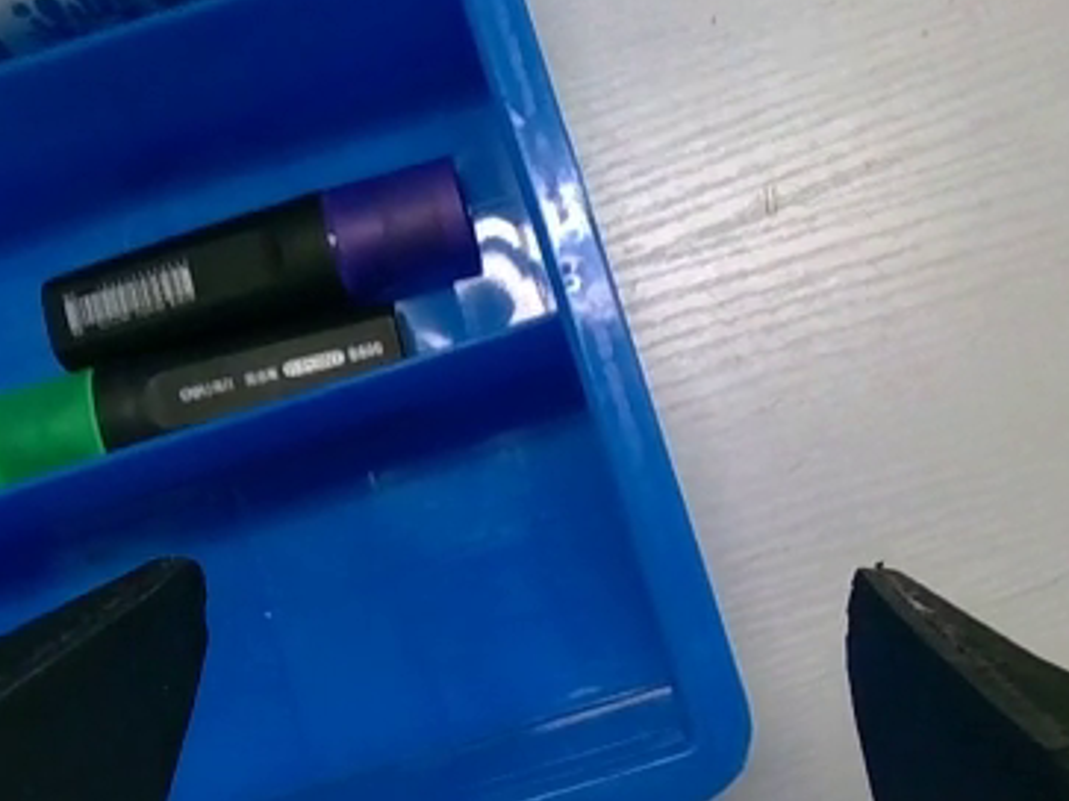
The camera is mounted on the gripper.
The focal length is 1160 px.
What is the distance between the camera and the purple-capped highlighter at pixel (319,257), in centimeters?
26.9
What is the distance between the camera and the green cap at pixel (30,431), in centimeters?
26.8
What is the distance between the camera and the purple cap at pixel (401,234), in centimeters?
27.0
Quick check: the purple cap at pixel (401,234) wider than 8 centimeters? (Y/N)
N
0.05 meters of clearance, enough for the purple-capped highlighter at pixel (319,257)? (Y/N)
Y
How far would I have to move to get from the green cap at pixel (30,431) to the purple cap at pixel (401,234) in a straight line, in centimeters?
9.8
